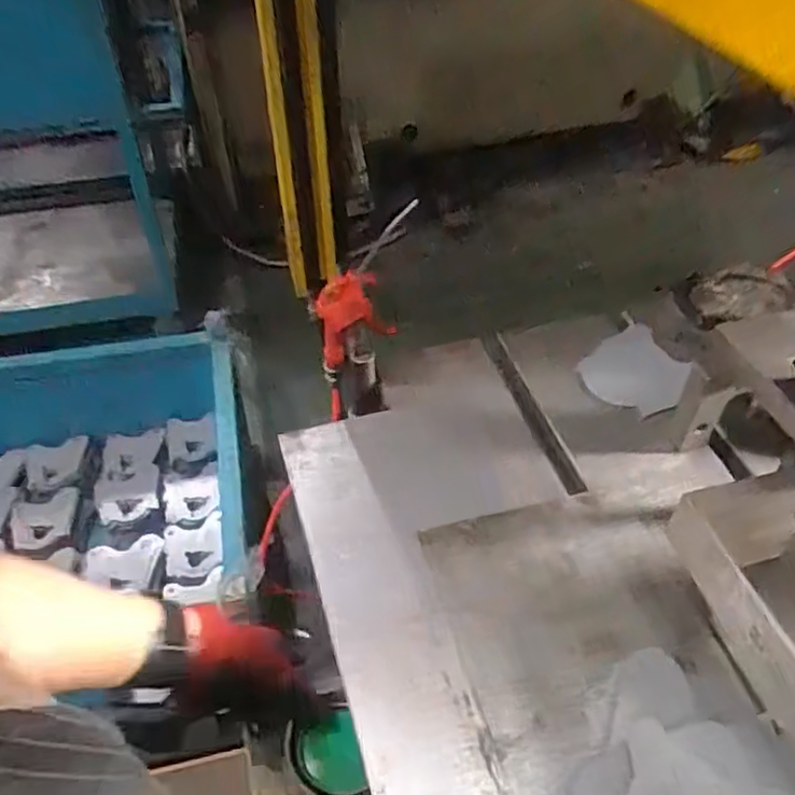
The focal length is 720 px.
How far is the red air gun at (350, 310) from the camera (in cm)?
81.9
